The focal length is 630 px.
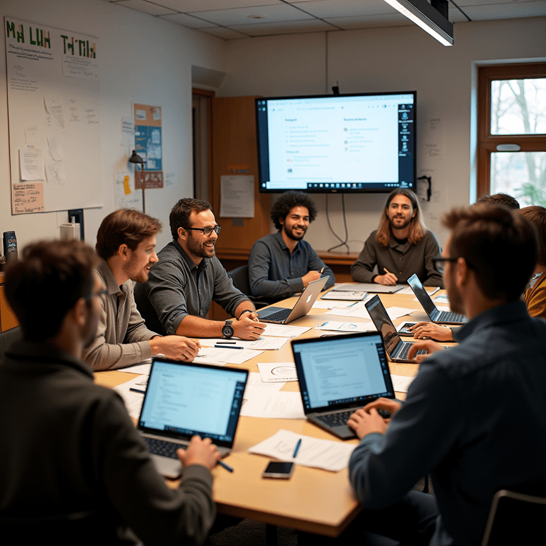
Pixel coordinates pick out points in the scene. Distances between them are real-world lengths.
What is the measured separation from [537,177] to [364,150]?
1452 mm

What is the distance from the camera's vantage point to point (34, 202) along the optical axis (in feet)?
12.4

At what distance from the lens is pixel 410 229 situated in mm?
4387

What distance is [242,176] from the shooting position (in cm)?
573

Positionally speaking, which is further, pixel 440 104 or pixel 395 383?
pixel 440 104

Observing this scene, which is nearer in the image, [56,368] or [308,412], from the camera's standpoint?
[56,368]

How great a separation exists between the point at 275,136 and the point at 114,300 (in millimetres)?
3329

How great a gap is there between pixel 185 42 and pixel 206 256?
2778mm

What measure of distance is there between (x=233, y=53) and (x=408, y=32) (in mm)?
1592

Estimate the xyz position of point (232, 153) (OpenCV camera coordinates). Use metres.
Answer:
(-0.37, -1.10, 5.77)

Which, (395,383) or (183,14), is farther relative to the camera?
(183,14)

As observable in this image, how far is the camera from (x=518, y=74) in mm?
5133

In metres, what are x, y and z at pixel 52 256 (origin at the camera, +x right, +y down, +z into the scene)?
(-0.41, -0.03, 1.16)

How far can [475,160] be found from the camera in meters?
5.32

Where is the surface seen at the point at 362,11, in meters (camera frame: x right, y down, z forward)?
(0.67, -1.95, 4.70)

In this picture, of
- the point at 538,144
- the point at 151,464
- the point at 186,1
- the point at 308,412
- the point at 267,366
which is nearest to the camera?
the point at 151,464

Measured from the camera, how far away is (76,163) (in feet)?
13.4

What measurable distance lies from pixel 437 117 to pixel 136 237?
142 inches

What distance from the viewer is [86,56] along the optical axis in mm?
4133

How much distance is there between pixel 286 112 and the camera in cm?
535

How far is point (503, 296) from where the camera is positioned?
4.26 feet

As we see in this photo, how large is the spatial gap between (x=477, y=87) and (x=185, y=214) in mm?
3302

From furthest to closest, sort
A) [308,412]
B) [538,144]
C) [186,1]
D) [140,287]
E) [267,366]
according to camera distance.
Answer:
[538,144] > [186,1] > [140,287] > [267,366] > [308,412]
